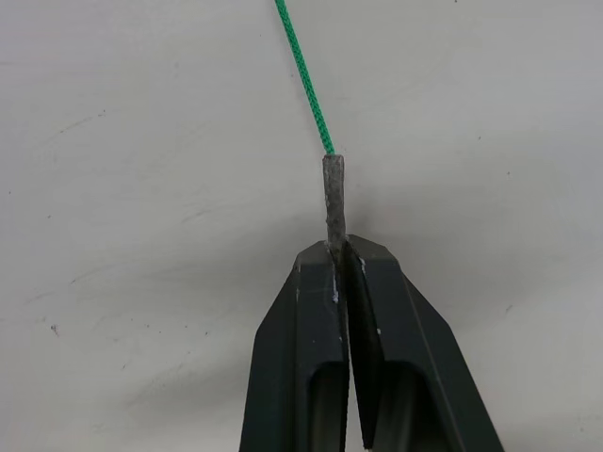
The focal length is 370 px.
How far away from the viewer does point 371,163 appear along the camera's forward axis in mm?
100

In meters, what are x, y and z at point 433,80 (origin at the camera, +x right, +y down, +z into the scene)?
(0.038, -0.040, 0.104)

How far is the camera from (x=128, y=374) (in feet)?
0.339

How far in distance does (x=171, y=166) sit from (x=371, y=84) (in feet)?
0.197

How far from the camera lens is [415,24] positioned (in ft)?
0.343

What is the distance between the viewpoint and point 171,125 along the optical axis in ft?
0.337

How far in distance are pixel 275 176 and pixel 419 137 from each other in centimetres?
4.1

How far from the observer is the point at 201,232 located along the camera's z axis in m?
0.102

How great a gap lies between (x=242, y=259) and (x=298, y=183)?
0.085ft

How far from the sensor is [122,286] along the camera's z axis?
10.3cm

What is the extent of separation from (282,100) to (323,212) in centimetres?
3.3

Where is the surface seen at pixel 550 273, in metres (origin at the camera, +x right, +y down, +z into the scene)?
(0.071, 0.014, 0.104)

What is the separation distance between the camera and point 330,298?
68mm

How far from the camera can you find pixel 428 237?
101 millimetres

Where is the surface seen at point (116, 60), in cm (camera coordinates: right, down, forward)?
(-5.2, -4.6, 10.3)

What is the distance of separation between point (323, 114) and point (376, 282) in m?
0.051

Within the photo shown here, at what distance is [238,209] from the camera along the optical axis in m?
0.102

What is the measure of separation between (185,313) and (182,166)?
0.041 m
